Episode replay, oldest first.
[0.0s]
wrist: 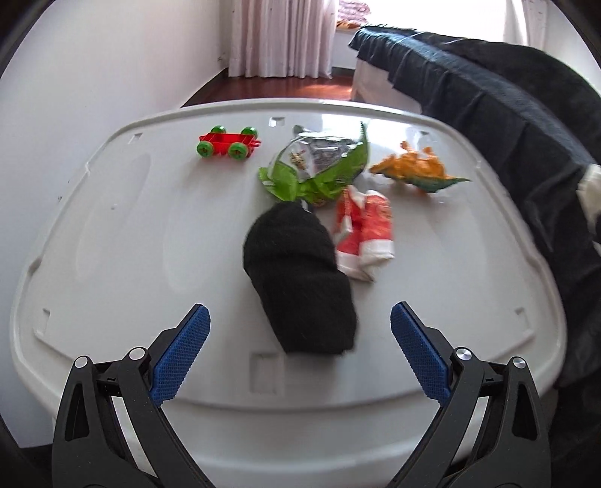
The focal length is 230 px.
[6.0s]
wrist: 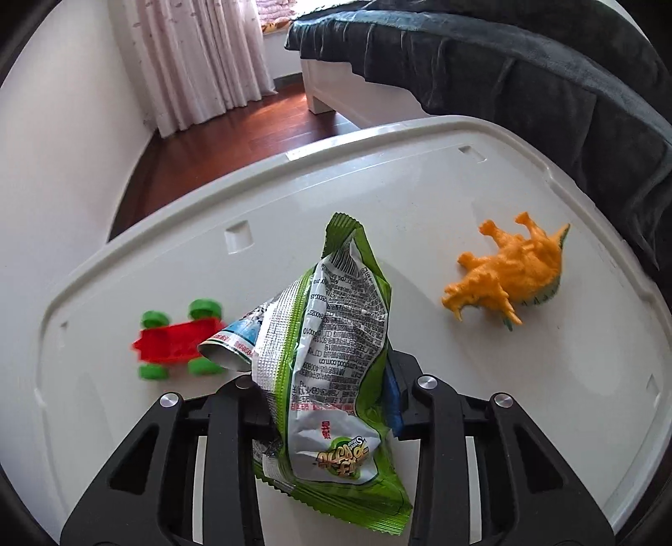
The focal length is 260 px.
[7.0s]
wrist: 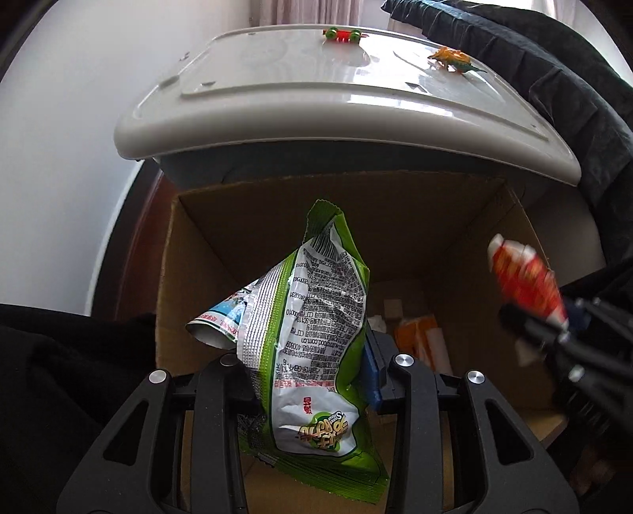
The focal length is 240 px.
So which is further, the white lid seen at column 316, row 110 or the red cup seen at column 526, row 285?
white lid
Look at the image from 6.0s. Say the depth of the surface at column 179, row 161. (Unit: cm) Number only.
106.2
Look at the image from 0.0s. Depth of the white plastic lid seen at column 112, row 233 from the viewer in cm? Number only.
16.5
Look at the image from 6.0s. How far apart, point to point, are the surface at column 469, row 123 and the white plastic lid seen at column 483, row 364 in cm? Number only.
26.8
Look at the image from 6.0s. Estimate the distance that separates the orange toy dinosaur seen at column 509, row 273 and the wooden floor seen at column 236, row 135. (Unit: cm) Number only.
138.2
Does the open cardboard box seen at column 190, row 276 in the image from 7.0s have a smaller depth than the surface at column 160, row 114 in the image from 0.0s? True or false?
true
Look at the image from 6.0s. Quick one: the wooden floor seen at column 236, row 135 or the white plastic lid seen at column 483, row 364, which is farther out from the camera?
wooden floor
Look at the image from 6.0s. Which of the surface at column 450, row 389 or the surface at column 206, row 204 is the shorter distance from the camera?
surface at column 450, row 389
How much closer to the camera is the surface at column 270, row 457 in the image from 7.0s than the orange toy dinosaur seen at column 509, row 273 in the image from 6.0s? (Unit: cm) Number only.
3.9
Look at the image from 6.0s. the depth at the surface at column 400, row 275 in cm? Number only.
14.7
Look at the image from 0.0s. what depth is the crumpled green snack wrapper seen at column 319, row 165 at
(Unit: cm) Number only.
17.7
